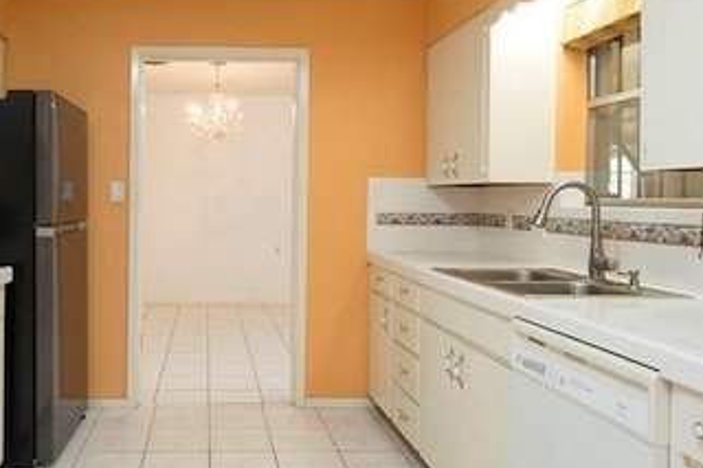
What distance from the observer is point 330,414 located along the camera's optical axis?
367 centimetres

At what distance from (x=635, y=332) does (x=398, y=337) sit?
172 centimetres

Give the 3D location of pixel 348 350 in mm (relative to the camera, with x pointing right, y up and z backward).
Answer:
(-52, -679, -3772)

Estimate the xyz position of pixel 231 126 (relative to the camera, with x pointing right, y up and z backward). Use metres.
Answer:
(-1.23, 1.09, -6.15)

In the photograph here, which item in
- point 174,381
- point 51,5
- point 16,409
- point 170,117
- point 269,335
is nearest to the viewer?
point 16,409

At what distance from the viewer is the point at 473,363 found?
2.39 metres

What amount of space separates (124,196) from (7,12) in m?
1.23

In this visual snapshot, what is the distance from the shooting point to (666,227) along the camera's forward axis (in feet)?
7.77

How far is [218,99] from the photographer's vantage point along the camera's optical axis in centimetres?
590

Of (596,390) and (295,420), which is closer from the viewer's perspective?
(596,390)

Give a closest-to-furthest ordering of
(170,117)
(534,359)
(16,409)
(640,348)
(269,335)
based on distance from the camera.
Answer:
(640,348), (534,359), (16,409), (269,335), (170,117)

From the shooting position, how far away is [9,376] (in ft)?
8.26

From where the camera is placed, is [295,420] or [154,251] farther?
[154,251]

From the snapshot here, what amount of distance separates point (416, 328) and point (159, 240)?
185 inches

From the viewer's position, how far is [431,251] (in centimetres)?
377

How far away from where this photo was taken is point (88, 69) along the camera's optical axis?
3315 mm

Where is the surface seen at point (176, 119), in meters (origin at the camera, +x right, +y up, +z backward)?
(-2.03, 1.31, -6.89)

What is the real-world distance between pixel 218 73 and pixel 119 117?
2581mm

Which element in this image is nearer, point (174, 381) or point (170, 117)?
point (174, 381)

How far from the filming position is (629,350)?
1537 millimetres

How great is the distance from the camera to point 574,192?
9.88 ft

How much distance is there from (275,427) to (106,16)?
8.12ft

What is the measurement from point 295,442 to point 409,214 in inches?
57.2
